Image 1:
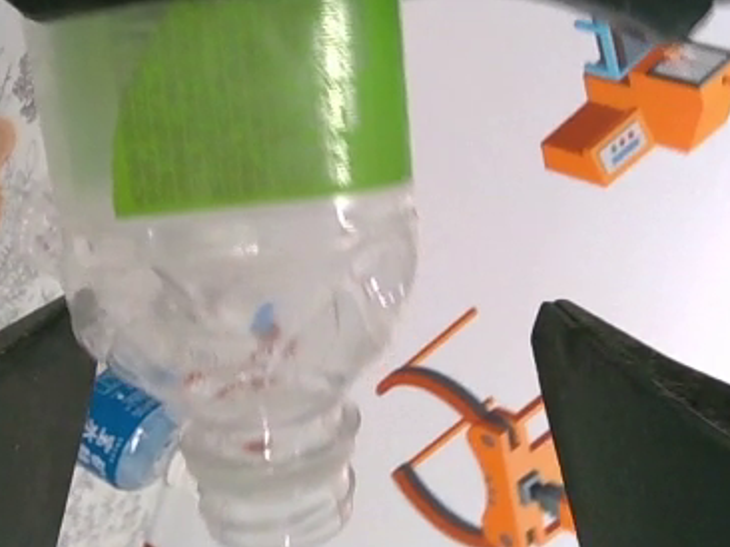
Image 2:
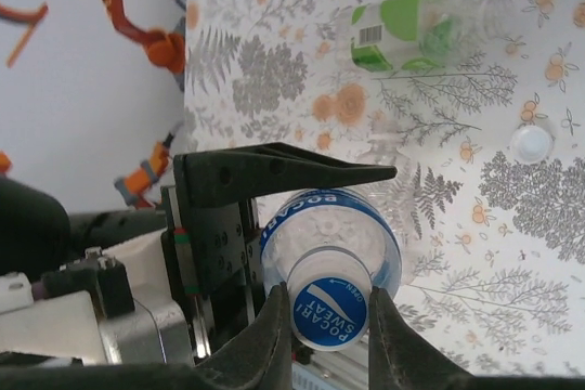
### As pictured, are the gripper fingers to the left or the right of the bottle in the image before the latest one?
right

